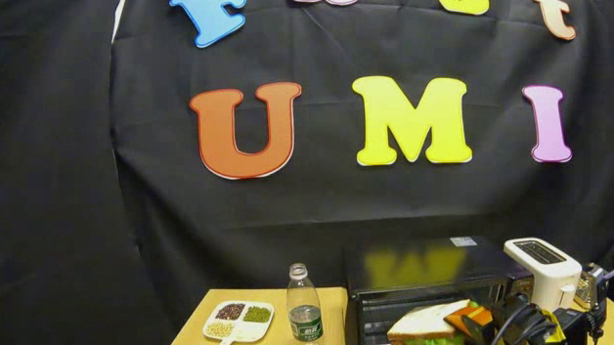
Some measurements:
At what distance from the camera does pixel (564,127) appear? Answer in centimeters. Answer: approximately 74.3 centimeters
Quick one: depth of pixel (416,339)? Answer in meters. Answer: approximately 0.356 meters
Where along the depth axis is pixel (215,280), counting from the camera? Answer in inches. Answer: approximately 33.7 inches
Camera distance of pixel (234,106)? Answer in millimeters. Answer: approximately 821 millimeters
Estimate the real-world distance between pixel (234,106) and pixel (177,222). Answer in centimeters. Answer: approximately 39.3 centimeters
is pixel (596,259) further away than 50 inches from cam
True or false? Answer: false
